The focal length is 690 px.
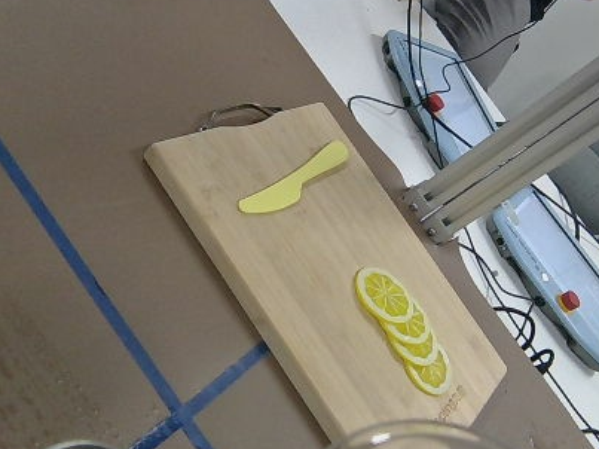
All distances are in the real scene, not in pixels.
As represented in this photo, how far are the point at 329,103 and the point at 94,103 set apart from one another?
283mm

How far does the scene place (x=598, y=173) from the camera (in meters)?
2.01

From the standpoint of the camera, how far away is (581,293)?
1.08m

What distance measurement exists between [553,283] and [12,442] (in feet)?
2.83

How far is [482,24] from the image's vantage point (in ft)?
4.70

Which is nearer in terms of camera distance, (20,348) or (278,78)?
(20,348)

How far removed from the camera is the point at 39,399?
1.283 feet

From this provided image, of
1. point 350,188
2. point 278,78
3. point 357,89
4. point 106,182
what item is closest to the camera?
point 106,182

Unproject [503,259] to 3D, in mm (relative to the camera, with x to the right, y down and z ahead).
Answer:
(309, 53, 1025)

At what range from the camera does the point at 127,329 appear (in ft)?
1.47

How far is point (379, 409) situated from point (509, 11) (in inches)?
47.11

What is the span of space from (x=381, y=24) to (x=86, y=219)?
2.821 feet

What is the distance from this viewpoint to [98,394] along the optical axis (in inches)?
16.26

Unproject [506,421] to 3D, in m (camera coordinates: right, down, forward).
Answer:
(0.198, 0.189, 0.652)

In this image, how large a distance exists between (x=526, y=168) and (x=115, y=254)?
0.39 m

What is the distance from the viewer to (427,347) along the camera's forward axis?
587 mm

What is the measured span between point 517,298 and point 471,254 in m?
0.10

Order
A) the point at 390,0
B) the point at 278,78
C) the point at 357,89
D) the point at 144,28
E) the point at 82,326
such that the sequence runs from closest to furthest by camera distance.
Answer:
the point at 82,326 → the point at 144,28 → the point at 278,78 → the point at 357,89 → the point at 390,0

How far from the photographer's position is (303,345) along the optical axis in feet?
1.67

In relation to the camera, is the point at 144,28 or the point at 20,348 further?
the point at 144,28

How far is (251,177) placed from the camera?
22.39 inches

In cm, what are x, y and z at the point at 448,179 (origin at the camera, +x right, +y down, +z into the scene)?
(15.1, -4.6, 68.9)
